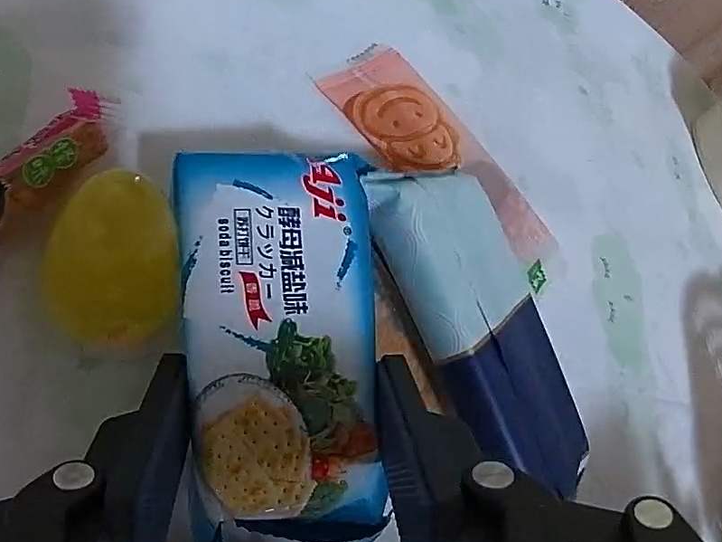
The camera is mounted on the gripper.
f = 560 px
Prompt: How far should the jaws open to grab the light blue cracker pack at (275, 243)? Roughly is fine. Use a full sentence.
Response: A grasp on the light blue cracker pack at (275, 243) requires a jaw opening of about 39 millimeters.

Prompt: Camera distance of the light blue cracker pack at (275, 243)? Roughly is fine. Use a full sentence.
Response: In camera coordinates, the light blue cracker pack at (275, 243) has a depth of 120 millimeters.

